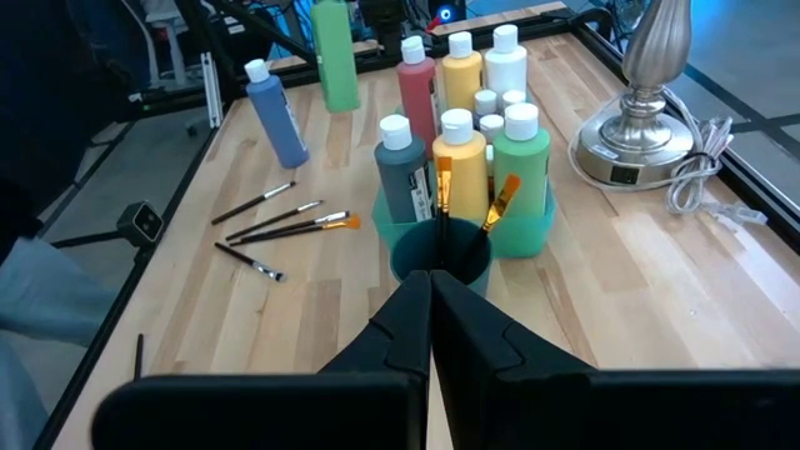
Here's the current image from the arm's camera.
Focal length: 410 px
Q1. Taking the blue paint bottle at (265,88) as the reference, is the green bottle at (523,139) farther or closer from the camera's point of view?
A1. closer

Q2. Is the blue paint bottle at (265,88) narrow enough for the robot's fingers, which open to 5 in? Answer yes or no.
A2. yes

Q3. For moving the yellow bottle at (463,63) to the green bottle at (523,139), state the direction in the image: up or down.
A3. down

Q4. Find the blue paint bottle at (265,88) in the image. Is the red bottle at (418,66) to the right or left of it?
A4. right

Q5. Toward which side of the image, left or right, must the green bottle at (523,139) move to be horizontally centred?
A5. left

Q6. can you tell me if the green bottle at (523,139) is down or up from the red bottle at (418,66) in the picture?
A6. down

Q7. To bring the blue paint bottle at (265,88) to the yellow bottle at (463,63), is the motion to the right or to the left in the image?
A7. right

